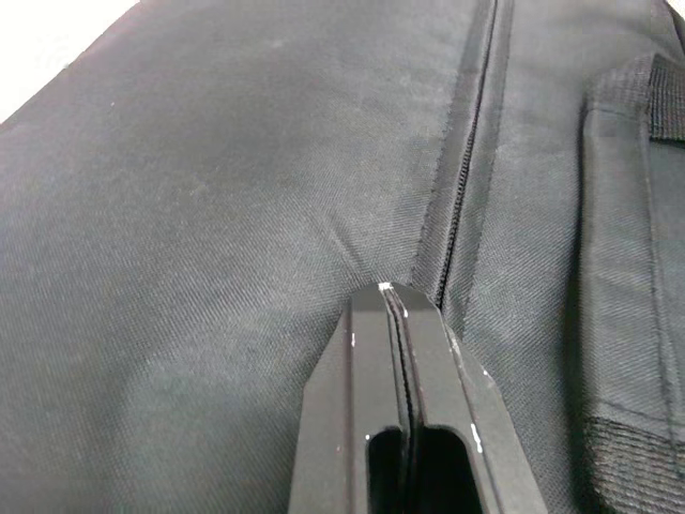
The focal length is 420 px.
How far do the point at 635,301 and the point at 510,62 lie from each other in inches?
4.42

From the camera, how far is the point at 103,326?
9.5 centimetres

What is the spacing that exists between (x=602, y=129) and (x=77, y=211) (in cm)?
16.4

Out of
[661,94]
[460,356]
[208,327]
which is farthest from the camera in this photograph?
[661,94]

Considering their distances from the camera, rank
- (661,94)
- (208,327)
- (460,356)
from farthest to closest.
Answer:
(661,94) → (208,327) → (460,356)

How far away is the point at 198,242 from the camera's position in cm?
10.7

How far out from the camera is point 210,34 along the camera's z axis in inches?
6.78

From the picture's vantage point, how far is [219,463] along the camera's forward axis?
0.078 metres

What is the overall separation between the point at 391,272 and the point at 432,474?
0.053 m

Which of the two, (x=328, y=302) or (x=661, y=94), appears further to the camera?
(x=661, y=94)

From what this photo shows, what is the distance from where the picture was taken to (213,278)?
0.330ft

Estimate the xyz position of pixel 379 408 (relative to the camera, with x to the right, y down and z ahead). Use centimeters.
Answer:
(0.5, 2.2, 6.1)

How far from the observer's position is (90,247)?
108mm

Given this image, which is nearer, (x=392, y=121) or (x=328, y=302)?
(x=328, y=302)

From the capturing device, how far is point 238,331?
0.305ft

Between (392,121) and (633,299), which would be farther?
(392,121)

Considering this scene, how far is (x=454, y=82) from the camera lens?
15.6 centimetres

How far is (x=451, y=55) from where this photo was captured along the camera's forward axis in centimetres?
16.7

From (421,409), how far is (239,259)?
0.199ft

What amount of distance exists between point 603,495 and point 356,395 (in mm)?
51

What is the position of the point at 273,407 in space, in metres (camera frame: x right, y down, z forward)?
(-0.014, 0.030, 0.084)

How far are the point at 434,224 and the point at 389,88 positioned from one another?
6.6cm

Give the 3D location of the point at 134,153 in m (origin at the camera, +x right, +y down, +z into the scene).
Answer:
(-0.065, -0.032, 0.130)
